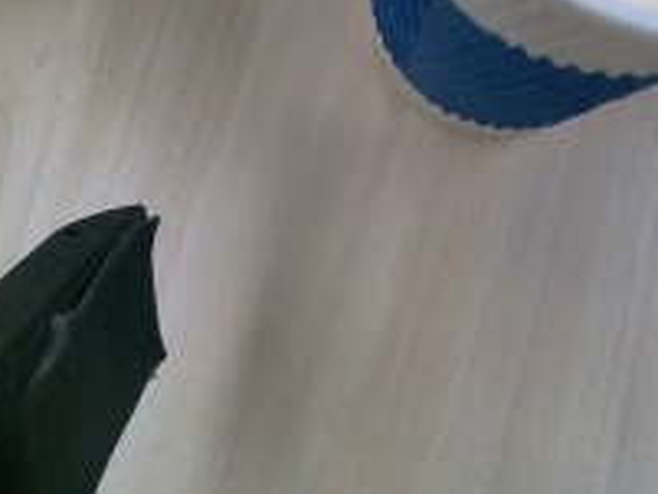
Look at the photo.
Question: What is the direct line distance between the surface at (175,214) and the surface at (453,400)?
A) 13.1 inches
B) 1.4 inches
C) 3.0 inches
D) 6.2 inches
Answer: C) 3.0 inches

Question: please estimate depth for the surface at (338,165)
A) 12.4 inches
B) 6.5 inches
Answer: B) 6.5 inches

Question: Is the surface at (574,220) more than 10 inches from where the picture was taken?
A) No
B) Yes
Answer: A) No

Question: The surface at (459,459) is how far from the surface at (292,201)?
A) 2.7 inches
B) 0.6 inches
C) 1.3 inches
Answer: A) 2.7 inches

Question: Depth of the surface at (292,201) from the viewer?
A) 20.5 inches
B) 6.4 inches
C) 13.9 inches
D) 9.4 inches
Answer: B) 6.4 inches

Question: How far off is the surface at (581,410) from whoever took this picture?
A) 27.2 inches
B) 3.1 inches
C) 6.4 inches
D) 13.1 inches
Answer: C) 6.4 inches

